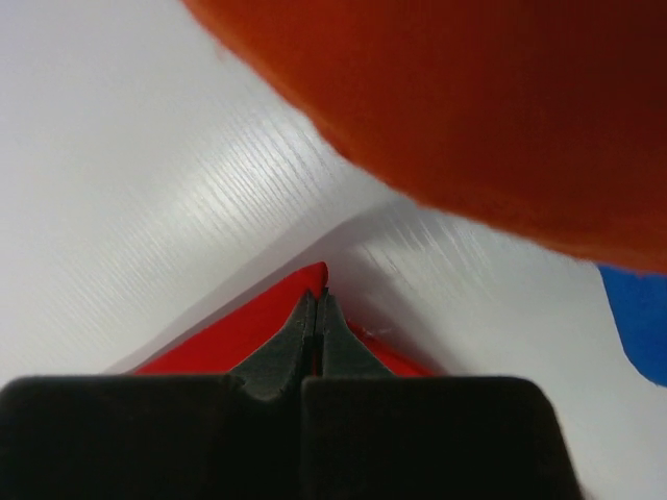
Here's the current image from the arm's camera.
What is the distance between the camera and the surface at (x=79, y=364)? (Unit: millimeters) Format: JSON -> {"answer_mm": 229}
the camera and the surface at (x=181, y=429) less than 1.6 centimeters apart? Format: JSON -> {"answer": false}
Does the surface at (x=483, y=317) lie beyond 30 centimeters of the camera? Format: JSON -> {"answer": false}
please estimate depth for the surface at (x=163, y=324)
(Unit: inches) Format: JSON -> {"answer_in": 8}
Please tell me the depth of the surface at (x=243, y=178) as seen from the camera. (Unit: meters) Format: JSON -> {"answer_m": 0.17}
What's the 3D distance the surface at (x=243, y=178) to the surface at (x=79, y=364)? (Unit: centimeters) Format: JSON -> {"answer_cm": 16}
